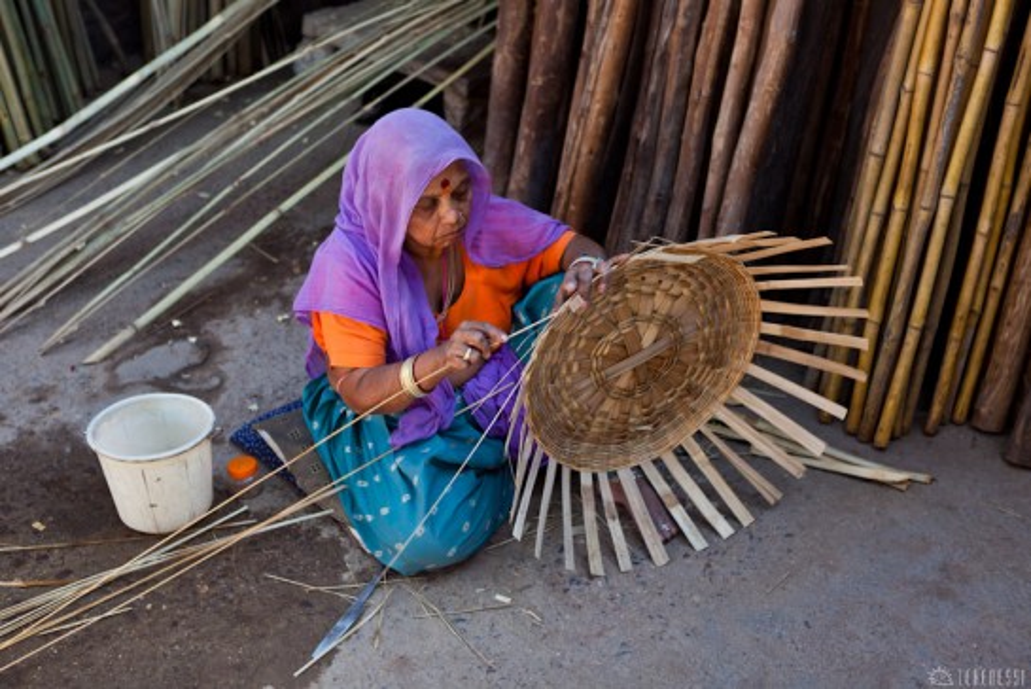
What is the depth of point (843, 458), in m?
2.71
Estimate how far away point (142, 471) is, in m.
2.49
